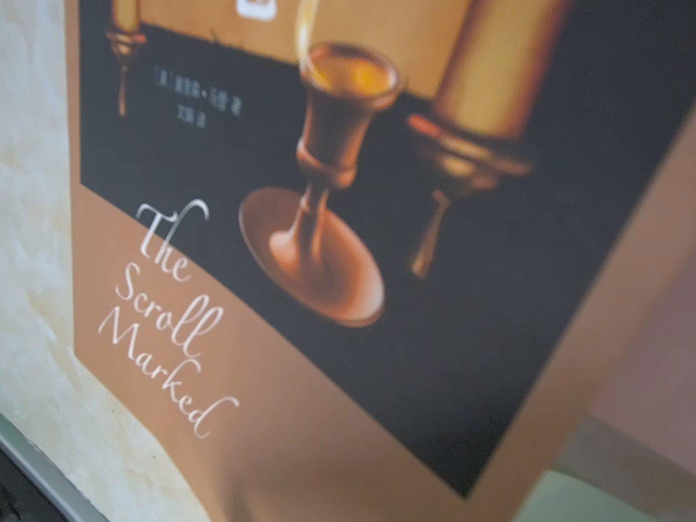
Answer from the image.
distance camera to point (664, 404) ... 7.5 cm
nearer the camera, point (249, 46) or point (165, 202) ... point (249, 46)
point (232, 282) vs point (76, 289) nearer camera ... point (232, 282)
point (415, 149) depth ... 6.8 cm
point (93, 102) depth (from camera) ... 11.6 cm
distance point (165, 202) to point (232, 282) ... 2.8 cm
